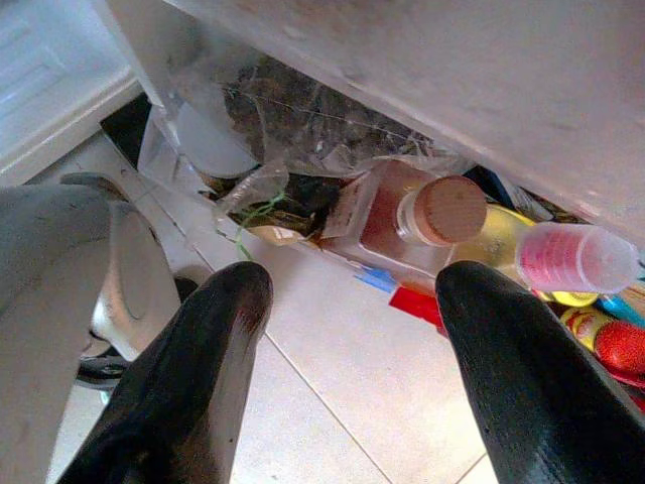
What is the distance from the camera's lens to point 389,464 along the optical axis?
61.9cm

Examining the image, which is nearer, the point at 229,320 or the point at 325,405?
the point at 229,320

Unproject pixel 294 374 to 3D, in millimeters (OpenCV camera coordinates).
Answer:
(-42, 208, 615)

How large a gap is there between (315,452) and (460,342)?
0.603 m

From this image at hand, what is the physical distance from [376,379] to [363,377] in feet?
0.067

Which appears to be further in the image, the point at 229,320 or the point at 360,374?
the point at 360,374

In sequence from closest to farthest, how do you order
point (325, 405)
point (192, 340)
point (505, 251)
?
point (192, 340) < point (505, 251) < point (325, 405)

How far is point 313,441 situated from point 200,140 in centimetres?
47.4

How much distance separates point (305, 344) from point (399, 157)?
1.477 feet

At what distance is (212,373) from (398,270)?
20.7cm

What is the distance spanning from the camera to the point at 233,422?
7.4 centimetres

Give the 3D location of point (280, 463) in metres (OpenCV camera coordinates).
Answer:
(-0.063, 0.338, 0.606)

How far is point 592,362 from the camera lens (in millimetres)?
64

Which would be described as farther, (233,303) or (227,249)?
(227,249)

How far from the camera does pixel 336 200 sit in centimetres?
34.0

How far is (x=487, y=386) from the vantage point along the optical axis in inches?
2.95

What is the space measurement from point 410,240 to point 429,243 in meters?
0.020

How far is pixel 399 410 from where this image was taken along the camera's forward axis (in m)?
0.625

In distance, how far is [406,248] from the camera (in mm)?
234

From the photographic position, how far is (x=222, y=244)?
0.630 meters

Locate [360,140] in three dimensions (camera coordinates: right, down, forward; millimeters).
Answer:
(21, -53, 227)

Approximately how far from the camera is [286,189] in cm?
31.7

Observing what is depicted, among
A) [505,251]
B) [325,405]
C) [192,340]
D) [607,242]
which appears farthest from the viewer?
[325,405]
